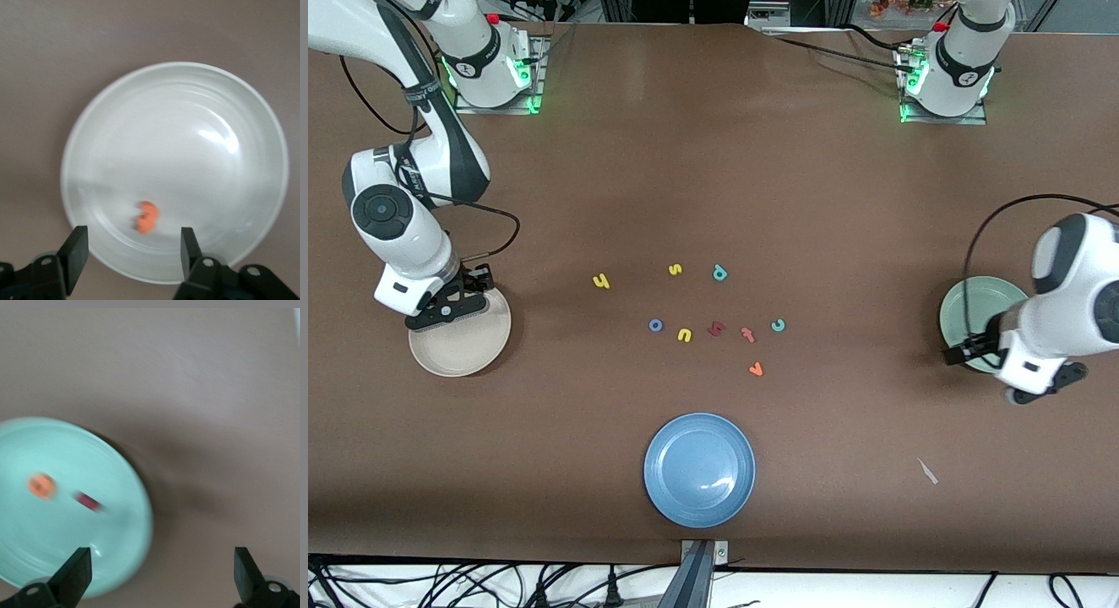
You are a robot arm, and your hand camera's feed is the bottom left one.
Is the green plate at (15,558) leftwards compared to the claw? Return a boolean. True
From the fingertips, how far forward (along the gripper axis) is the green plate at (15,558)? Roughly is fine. 4 in.
